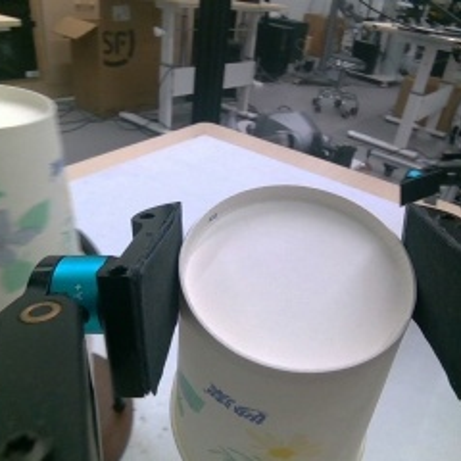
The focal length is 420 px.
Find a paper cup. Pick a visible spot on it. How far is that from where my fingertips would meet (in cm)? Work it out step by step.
Where the fingertips would meet: pixel (291, 257), depth ~ 11.4 cm
Paper cup: pixel (296, 273), depth ~ 9.0 cm
Forward = object depth - fingertip depth = 9.0 - 11.4 = -2.4 cm
Right of the fingertips ~ -0.1 cm
Down from the fingertips ~ 0.2 cm
Total distance = sqrt(forward**2 + right**2 + down**2) = sqrt((-2.4)**2 + (-0.1)**2 + 0.2**2) = 2.4 cm
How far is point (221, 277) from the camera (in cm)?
8.9
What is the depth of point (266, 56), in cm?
385.9
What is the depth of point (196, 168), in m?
0.608
